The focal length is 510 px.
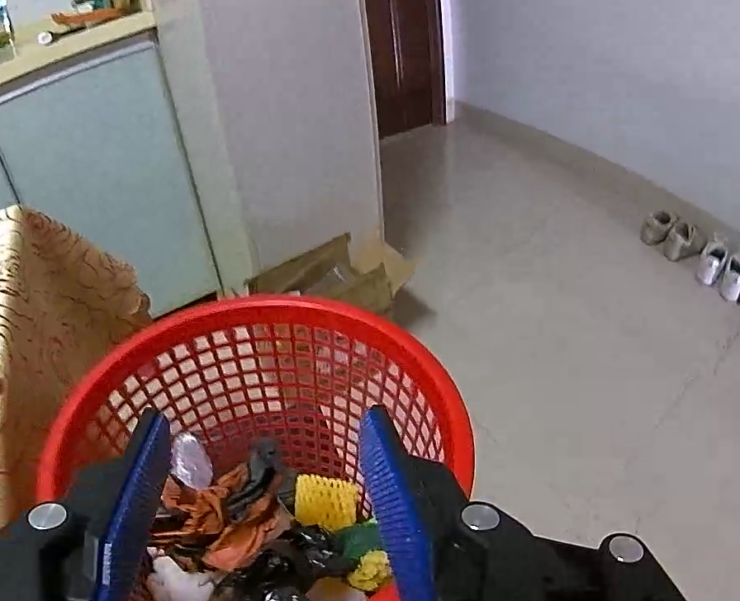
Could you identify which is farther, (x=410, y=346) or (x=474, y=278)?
(x=474, y=278)

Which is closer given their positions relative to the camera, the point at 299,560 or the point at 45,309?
the point at 299,560

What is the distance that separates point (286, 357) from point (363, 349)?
55 millimetres

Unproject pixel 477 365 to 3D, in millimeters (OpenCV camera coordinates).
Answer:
(252, 147, 1153)

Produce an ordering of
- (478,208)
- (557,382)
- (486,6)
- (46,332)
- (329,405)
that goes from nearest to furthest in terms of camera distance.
1. (329,405)
2. (46,332)
3. (557,382)
4. (478,208)
5. (486,6)

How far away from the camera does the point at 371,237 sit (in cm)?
114.9

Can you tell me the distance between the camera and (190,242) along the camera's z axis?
46.47 inches

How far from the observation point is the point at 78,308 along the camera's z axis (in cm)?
49.8

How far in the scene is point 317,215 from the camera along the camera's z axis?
1028 mm

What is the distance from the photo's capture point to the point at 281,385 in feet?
1.071

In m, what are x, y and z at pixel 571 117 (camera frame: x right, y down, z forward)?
(0.822, -0.698, 1.804)

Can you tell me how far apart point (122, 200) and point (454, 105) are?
173.1 cm

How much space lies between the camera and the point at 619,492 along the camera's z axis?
2.889 ft

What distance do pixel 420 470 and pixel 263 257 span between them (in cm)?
94.1

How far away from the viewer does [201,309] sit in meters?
0.291

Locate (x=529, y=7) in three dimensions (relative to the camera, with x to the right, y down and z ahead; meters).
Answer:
(0.672, -1.103, 1.667)

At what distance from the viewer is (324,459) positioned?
1.198 feet

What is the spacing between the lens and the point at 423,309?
4.265ft

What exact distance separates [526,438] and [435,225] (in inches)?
31.31

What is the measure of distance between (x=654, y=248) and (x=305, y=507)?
1.542 m

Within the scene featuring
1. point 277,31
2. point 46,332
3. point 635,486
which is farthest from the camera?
point 635,486

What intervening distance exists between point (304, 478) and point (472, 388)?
83.4cm
